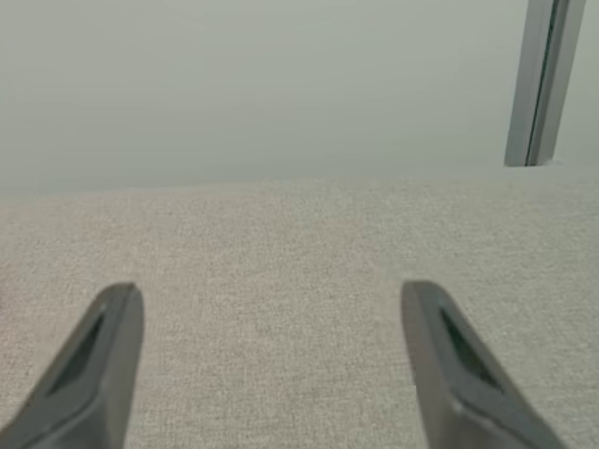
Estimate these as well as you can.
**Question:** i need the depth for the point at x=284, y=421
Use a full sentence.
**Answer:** Along the camera's viewing axis, the point at x=284, y=421 is 271 millimeters out.

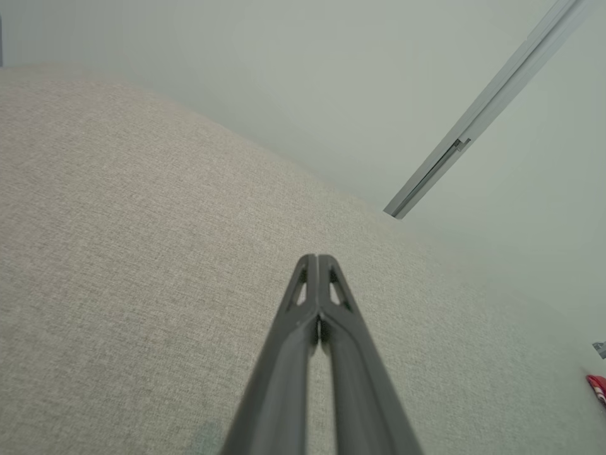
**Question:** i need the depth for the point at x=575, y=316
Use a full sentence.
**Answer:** Along the camera's viewing axis, the point at x=575, y=316 is 986 millimeters out.

